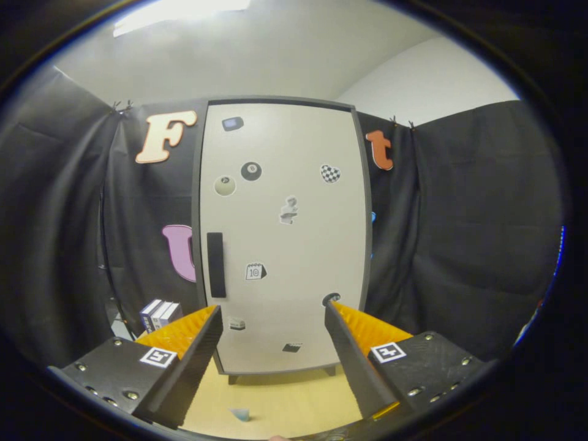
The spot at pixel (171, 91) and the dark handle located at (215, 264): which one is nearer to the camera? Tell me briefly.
the dark handle located at (215, 264)
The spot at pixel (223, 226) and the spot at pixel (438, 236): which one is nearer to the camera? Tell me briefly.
the spot at pixel (223, 226)
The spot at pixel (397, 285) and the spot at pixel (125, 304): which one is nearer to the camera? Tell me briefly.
the spot at pixel (125, 304)
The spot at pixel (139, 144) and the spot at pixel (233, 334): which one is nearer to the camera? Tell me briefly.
the spot at pixel (233, 334)
